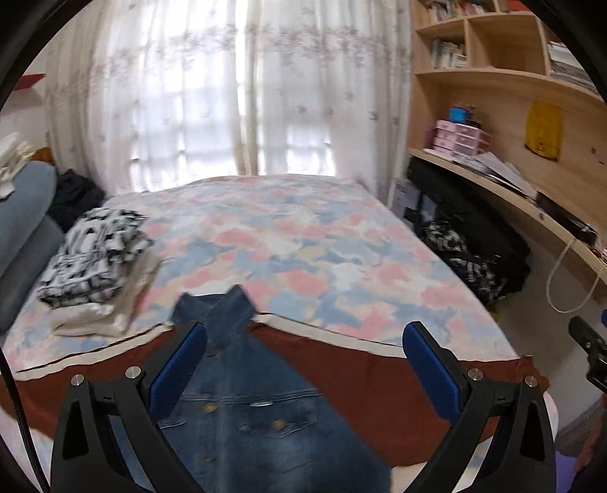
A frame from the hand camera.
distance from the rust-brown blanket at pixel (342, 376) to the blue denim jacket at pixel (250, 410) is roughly 157 millimeters
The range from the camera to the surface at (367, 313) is 475 millimeters.
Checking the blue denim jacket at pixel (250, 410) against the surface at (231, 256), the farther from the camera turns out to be the surface at (231, 256).
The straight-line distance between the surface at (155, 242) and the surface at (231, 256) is 289 millimeters.
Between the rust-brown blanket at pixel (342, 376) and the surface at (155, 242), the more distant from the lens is the surface at (155, 242).
